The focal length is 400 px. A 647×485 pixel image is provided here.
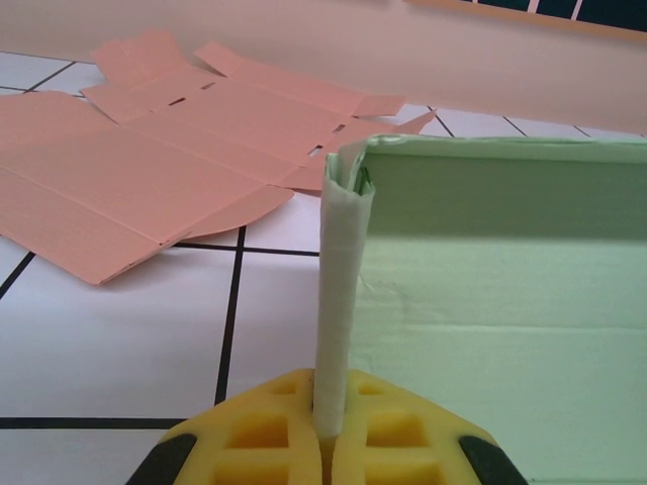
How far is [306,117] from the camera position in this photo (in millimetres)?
367

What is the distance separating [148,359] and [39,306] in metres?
0.056

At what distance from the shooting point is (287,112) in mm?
370

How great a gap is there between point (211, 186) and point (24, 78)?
0.259 meters

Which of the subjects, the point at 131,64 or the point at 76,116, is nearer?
the point at 76,116

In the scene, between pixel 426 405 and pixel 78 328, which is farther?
pixel 78 328

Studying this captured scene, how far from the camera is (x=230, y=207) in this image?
243 millimetres

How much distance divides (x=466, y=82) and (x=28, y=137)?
1.545ft

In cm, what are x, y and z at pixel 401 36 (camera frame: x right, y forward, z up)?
(9.5, 47.0, 24.6)

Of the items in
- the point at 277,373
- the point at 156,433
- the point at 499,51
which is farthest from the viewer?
the point at 499,51

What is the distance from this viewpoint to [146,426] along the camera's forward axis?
13.7 cm

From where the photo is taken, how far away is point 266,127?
1.134 feet

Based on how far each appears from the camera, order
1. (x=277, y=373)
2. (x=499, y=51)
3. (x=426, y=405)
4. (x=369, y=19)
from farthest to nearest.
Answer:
1. (x=499, y=51)
2. (x=369, y=19)
3. (x=277, y=373)
4. (x=426, y=405)

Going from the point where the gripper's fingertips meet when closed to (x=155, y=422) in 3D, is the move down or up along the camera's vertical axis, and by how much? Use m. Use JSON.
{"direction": "down", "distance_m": 0.028}

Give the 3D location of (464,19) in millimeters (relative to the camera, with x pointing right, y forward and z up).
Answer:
(167, 464, 264)

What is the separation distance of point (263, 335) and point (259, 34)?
40.0 cm

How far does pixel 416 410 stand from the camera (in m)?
0.071

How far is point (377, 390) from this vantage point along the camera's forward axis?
0.080 m

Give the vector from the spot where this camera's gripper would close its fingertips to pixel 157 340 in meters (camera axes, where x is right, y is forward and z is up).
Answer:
(-0.070, 0.072, -0.006)

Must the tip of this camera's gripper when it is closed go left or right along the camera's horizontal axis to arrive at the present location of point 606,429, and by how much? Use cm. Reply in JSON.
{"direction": "right", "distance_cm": 9.9}

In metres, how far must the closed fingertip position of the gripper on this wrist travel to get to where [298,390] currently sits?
0.015

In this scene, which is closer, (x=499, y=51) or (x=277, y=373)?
(x=277, y=373)

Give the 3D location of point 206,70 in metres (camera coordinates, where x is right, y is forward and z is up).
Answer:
(-0.121, 0.419, 0.184)

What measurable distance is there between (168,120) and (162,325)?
22.4 cm

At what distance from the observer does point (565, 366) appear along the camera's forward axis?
0.463 ft

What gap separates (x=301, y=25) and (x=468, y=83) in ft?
0.727

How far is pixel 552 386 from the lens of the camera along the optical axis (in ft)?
0.461
